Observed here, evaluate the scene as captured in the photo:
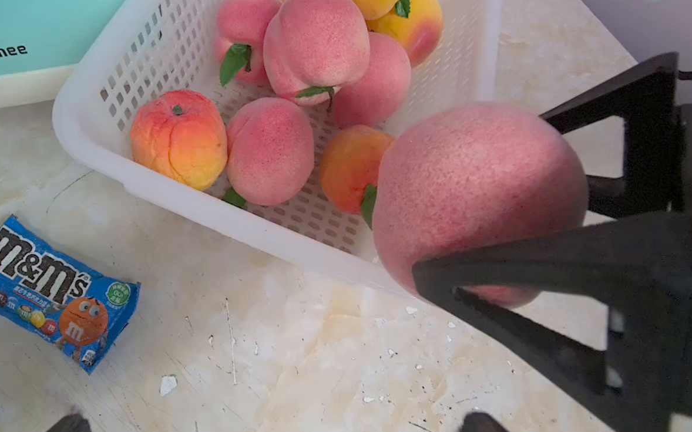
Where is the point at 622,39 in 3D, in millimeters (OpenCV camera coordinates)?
(397, -246, 677)

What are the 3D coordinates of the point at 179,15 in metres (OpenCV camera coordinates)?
(-0.131, -0.147, 0.289)

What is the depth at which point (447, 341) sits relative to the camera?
342 millimetres

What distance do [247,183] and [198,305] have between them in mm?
94

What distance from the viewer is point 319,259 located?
217mm

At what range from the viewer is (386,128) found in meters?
0.404

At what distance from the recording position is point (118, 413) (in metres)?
0.237

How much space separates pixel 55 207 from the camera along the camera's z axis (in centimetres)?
27.0

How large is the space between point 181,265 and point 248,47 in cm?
17.7

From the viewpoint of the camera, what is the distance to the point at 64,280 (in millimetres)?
239

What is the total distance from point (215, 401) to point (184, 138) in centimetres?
17.1

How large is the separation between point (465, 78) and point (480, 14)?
0.199 feet

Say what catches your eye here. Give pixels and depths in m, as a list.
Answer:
- basket [94, 120]: 0.219 m

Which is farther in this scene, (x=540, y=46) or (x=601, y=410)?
(x=540, y=46)

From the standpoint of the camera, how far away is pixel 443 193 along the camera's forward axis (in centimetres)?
15.2

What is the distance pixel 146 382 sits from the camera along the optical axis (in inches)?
9.81

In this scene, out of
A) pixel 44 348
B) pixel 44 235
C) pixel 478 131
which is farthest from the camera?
pixel 44 235

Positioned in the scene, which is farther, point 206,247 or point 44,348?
point 206,247
